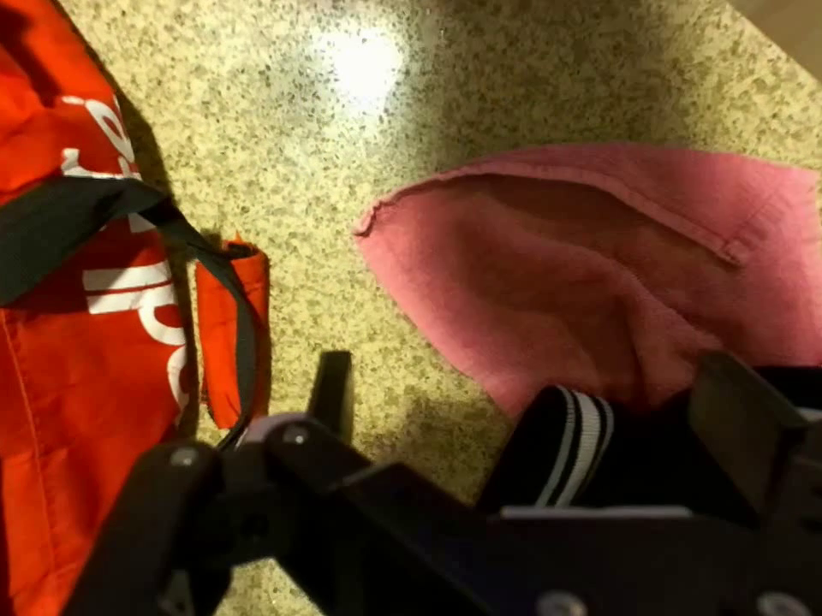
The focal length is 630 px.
The width across the pink cloth works out to 15.0 cm.
The camera depth at the pink cloth is 35.5 cm.
The object referred to as the pink cloth is roughly 24.4 cm long.
